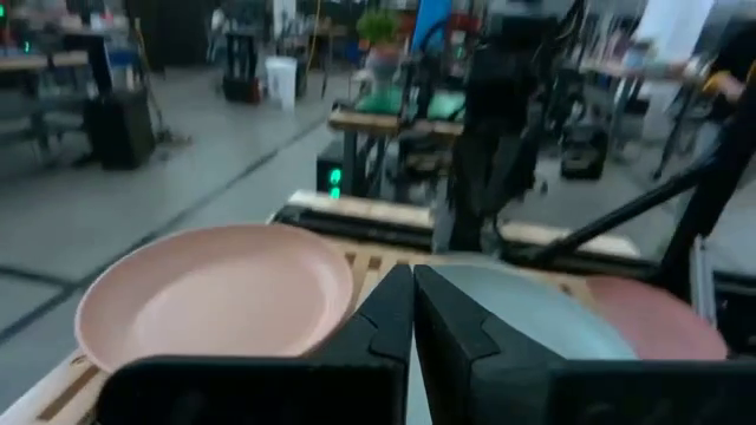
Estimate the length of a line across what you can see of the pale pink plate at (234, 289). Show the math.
Real size ≈ 18.8 cm
Opposite edges: (80, 306), (352, 283)
Apparent size = sqrt((352 - 80)^2 + (306 - 283)^2) = 273 px
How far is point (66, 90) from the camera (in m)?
3.053
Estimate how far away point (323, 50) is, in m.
5.022
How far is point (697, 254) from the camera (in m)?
0.619
